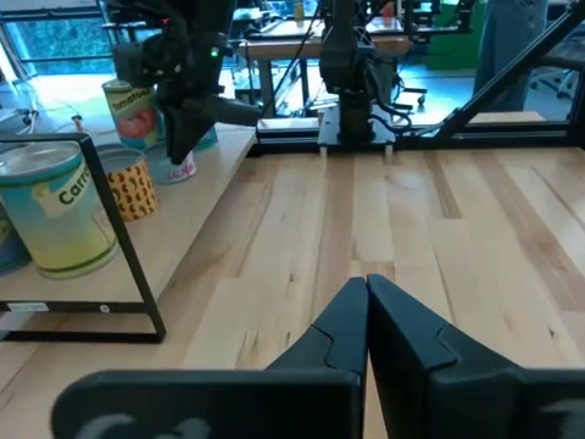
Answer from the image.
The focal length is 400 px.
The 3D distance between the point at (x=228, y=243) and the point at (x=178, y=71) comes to 19.0 centimetres.
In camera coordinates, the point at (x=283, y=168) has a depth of 62.8 centimetres.
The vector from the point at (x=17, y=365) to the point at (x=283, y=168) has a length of 40.9 centimetres.
